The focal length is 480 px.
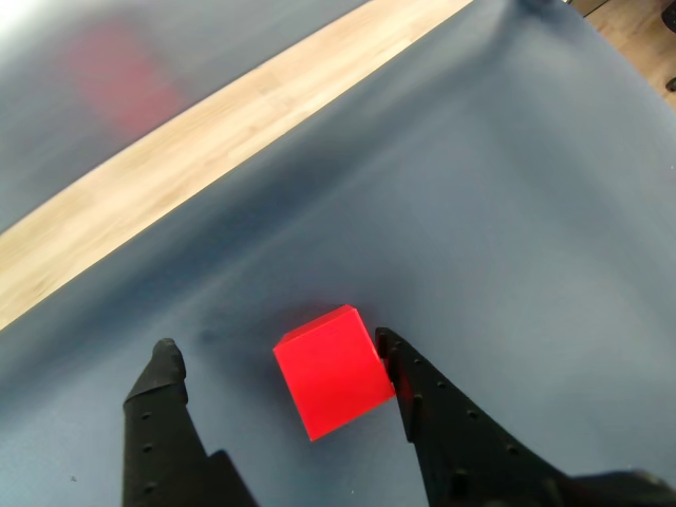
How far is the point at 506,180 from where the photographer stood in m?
0.183

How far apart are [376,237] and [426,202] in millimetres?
24

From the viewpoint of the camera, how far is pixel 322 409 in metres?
0.126

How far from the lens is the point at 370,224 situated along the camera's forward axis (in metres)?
0.175

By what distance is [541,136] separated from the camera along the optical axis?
0.624 ft

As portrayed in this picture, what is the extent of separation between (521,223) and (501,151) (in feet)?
0.103

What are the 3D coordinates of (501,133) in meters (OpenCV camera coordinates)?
(0.073, -0.045, 0.189)

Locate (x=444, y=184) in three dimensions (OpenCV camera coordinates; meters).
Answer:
(0.045, -0.021, 0.181)

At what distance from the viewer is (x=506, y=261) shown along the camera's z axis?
17.3 centimetres

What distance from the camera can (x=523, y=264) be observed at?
0.569 feet

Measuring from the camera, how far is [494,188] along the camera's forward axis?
182 millimetres

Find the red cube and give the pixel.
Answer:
(329,370)

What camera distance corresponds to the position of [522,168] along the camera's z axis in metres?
0.185
